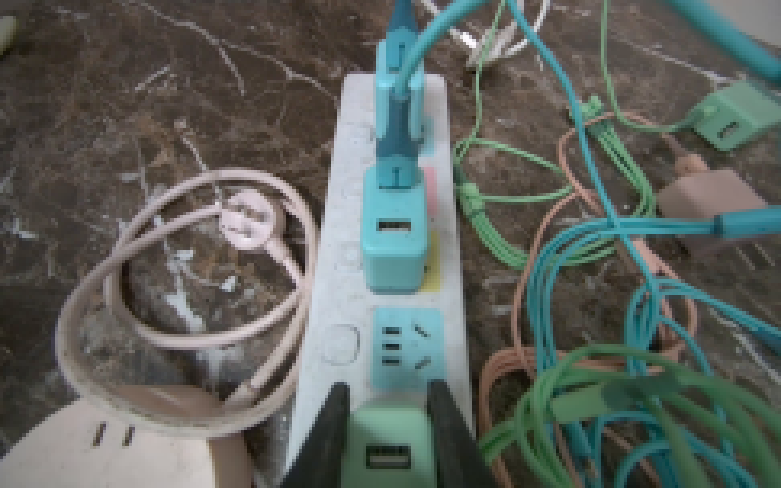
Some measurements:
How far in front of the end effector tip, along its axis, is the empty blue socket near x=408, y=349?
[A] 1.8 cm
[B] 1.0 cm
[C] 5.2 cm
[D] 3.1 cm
[D]
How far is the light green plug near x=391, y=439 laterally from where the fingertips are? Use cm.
Right 0.1 cm
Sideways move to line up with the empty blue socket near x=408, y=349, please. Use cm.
Right 1.0 cm
